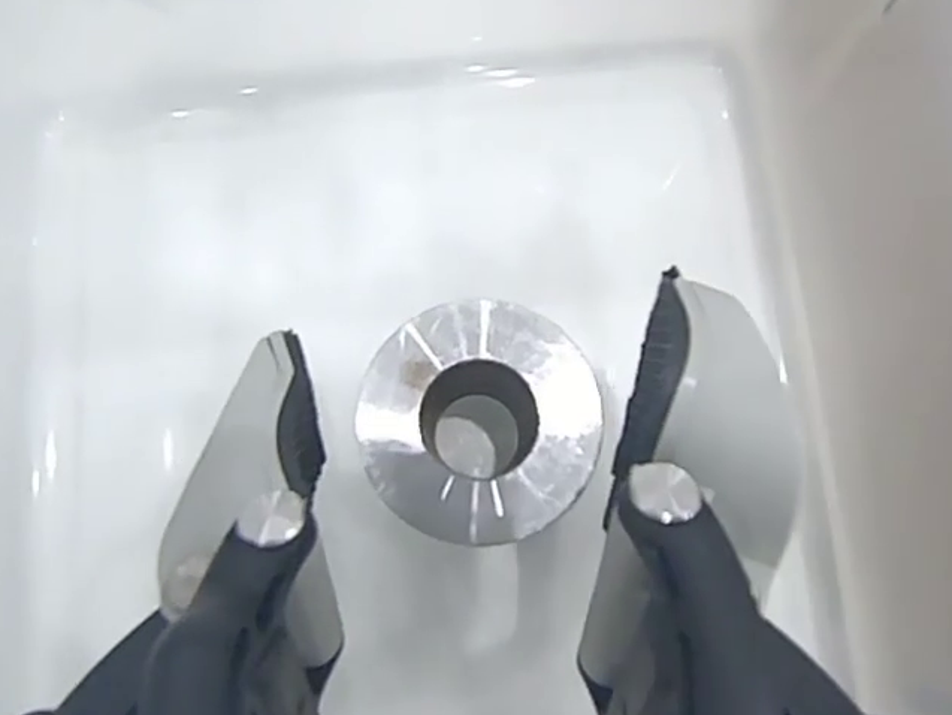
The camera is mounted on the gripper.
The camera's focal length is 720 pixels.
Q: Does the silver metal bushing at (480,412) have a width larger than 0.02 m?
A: yes
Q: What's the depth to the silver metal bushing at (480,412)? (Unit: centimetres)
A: The silver metal bushing at (480,412) sits about 11.9 cm away.
